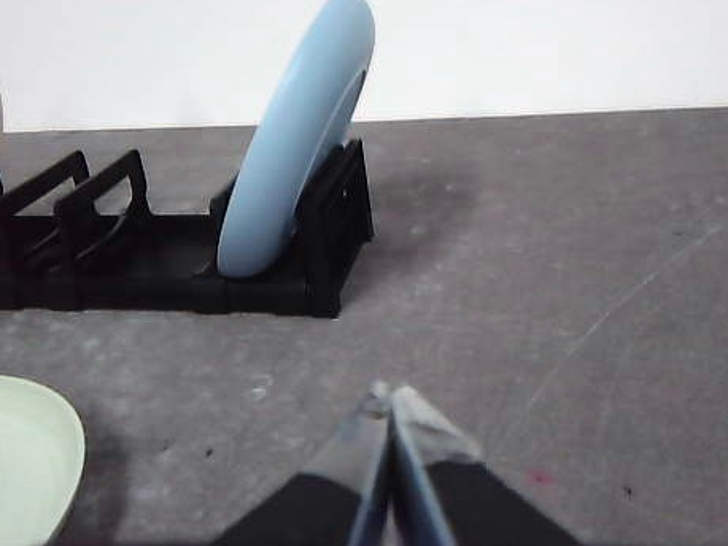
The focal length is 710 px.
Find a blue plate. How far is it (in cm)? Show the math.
Pixel: (307, 119)
Edges: (232, 277), (365, 0)
Size in pixels = √((365 − 232)² + (277 − 0)²) = 307 px
Real size ≈ 17.9 cm
Depth = focal length × real size ÷ size in pixels = 710 × 17.9 ÷ 307 = 41.4 cm
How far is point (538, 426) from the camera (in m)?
0.347
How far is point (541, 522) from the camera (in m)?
0.086
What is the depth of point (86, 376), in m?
0.418
